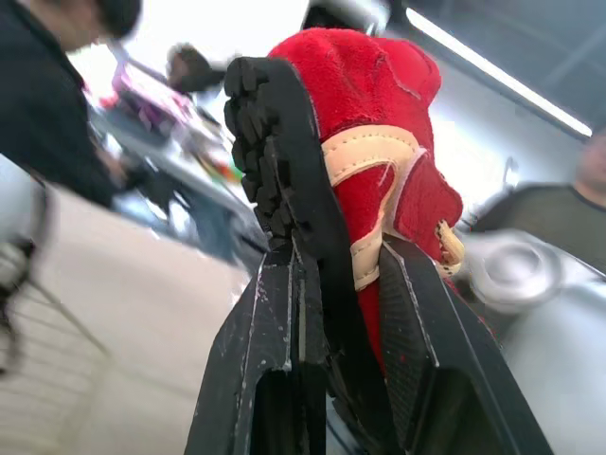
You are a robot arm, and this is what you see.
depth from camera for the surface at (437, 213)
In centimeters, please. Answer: 12.0 cm
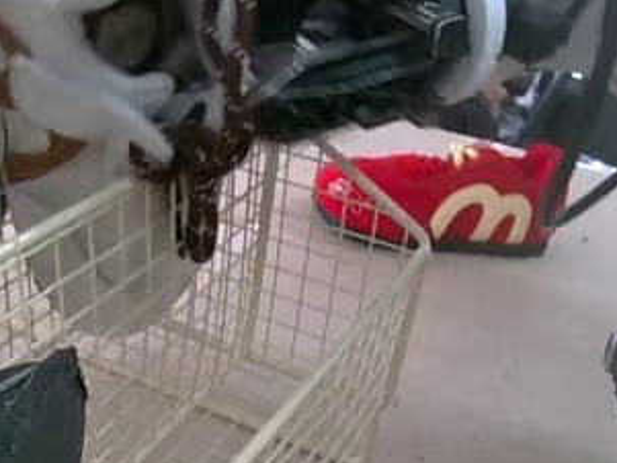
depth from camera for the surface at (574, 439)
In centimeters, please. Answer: 37.5 cm
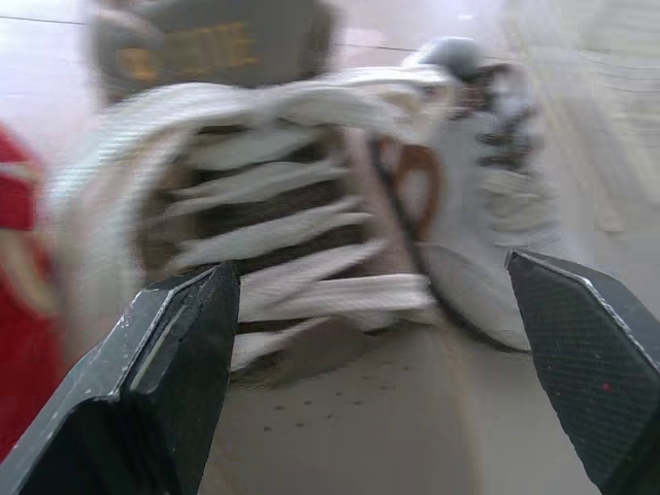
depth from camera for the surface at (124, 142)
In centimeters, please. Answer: 10.3 cm
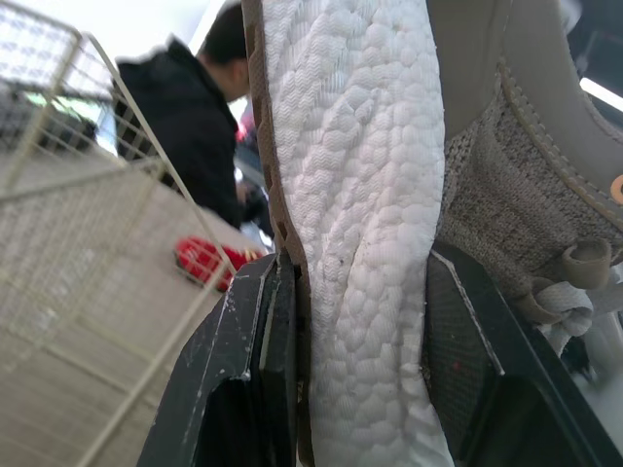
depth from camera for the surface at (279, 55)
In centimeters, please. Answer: 8.1 cm
